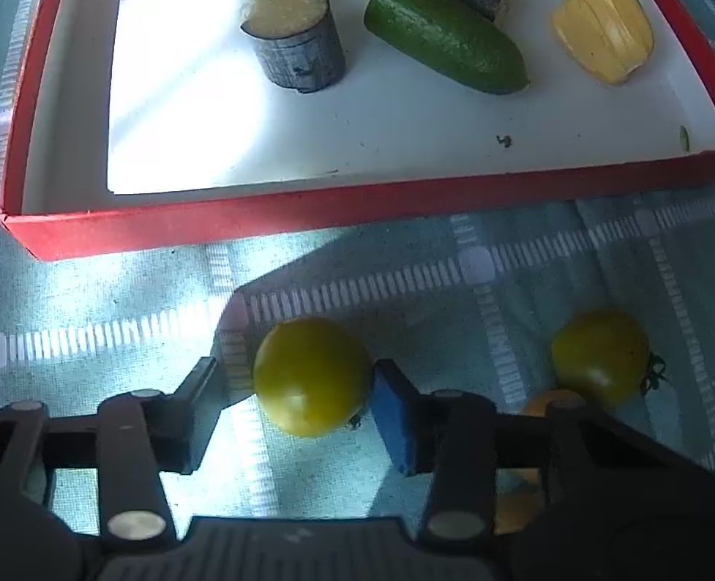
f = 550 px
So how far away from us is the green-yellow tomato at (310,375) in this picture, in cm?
It's roughly 14.8 cm from the lens.
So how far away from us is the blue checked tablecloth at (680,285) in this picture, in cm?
It's roughly 20.8 cm from the lens.
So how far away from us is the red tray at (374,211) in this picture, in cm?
It's roughly 18.2 cm from the lens.
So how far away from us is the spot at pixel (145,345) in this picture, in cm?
It's roughly 17.2 cm from the lens.
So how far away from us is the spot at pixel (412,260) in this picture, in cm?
It's roughly 19.7 cm from the lens.
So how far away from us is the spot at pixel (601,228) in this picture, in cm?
It's roughly 21.1 cm from the lens.
